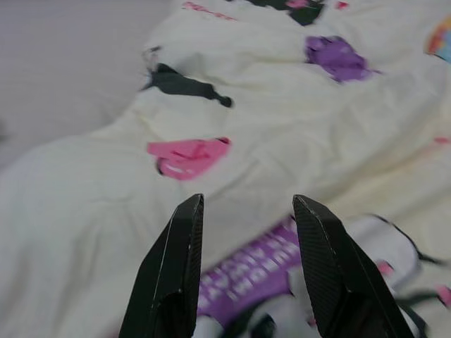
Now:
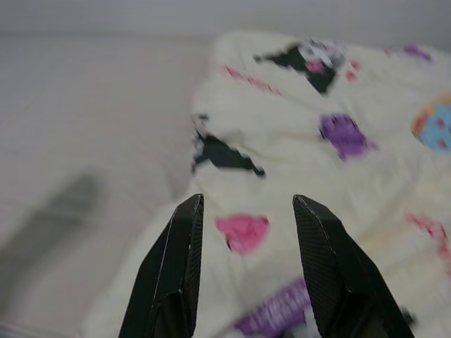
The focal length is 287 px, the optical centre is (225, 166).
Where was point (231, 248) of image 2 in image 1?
[163, 174]
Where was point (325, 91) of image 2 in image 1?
[310, 23]
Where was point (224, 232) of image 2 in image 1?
[156, 156]
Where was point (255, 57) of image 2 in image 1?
out of view
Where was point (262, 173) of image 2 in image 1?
[229, 103]
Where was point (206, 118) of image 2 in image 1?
[159, 48]
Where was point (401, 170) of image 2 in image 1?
[420, 87]
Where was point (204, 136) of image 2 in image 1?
[154, 69]
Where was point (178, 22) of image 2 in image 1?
out of view
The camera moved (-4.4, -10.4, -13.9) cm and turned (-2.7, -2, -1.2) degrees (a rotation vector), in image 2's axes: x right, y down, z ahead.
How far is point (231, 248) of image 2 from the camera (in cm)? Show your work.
Same point in image 1: (163, 174)
Lens distortion: small
With the camera's turn undone = (163, 174) rotated by (2.7, 2, 1.2) degrees = (173, 159)
Parallax in y = 159 - 248 = -89 px
Pixels from centre = 159 - 166 = -7 px
Depth = (focal length · move down - pixels from centre · move ahead) / parallax = (287 · (-10.4) - (-7) · (-13.9)) / (-89) = (-2984.8 - 97.3) / (-89) = -3082.1 / (-89) = 34.6 cm
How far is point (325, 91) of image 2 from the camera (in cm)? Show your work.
Same point in image 1: (310, 23)
Lens distortion: small
With the camera's turn undone = (310, 23) rotated by (2.7, 2, 1.2) degrees = (327, 6)
Parallax in y = 6 - 91 = -85 px
Pixels from centre = 6 - 166 = -160 px
Depth = (focal length · move down - pixels from centre · move ahead) / parallax = (287 · (-10.4) - (-160) · (-13.9)) / (-85) = (-2984.8 - 2224) / (-85) = -5208.8 / (-85) = 61.3 cm
